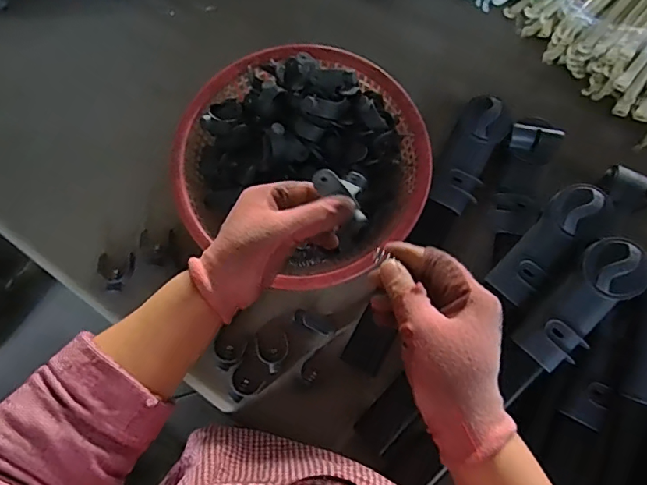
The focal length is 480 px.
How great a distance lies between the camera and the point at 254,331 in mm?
598

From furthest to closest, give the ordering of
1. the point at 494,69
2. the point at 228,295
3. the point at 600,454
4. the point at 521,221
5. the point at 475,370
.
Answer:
the point at 494,69, the point at 521,221, the point at 600,454, the point at 228,295, the point at 475,370

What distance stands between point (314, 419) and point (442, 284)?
317 mm

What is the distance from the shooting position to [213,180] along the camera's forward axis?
1.964 ft

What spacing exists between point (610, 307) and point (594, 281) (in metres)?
0.035

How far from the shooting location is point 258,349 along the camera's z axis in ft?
1.935

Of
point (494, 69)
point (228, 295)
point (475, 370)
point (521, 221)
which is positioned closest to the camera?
point (475, 370)

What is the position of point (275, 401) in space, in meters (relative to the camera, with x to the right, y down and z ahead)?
(-0.058, 0.194, 0.580)

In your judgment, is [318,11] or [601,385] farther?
[318,11]

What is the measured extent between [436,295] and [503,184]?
1.169ft

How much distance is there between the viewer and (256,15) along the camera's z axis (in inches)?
29.31

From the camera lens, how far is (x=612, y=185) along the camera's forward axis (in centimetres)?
59.5

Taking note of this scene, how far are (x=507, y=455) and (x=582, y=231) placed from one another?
0.340m

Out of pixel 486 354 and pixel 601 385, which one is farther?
pixel 601 385

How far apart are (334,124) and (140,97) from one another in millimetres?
342

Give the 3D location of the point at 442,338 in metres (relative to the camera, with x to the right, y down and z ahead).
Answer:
(0.076, 0.061, 0.304)

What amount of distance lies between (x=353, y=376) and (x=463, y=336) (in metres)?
0.301

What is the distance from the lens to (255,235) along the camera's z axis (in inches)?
13.76

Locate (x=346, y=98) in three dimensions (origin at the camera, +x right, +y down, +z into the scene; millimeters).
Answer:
(28, -176, 585)

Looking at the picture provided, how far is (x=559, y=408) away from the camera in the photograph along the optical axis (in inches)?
21.31

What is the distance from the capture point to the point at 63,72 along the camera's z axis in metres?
0.724

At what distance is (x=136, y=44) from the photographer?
73.6 cm

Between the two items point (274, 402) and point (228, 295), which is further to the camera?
point (274, 402)
